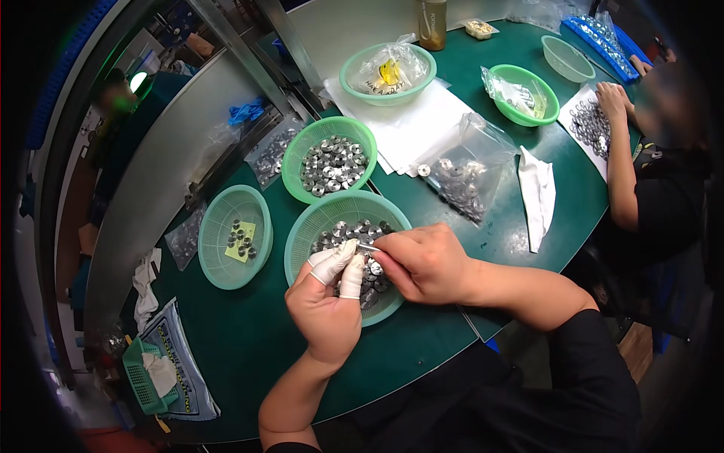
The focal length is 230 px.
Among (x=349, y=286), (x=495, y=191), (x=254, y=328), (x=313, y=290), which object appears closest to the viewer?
(x=313, y=290)

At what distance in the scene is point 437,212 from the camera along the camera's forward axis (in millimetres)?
366

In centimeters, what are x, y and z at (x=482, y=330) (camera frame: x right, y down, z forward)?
(17.8, 15.6, 30.6)

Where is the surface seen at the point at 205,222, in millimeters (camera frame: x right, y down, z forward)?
(-326, -15, 380)

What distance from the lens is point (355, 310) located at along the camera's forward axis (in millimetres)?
224

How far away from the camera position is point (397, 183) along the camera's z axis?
38.5cm

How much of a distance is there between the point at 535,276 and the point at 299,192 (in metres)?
0.375

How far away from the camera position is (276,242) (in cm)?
39.7

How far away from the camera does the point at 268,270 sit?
394 mm

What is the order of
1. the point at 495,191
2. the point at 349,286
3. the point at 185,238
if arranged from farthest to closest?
the point at 185,238 > the point at 495,191 > the point at 349,286

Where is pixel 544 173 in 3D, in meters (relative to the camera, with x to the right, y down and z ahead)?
(0.322, -0.104, 0.321)

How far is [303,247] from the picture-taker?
1.178 feet

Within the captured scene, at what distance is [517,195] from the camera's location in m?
0.340

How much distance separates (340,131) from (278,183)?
6.23 inches

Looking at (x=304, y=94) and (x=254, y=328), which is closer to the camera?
(x=254, y=328)

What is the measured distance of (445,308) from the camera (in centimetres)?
34.3

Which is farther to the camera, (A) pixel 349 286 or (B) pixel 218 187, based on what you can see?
(B) pixel 218 187

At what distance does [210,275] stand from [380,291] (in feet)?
1.036

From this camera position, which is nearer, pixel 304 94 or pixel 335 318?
pixel 335 318

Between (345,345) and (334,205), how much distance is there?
20.8 cm

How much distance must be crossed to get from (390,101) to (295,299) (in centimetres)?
36.4

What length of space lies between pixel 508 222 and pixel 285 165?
15.49 inches

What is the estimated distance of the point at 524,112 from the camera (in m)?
0.344
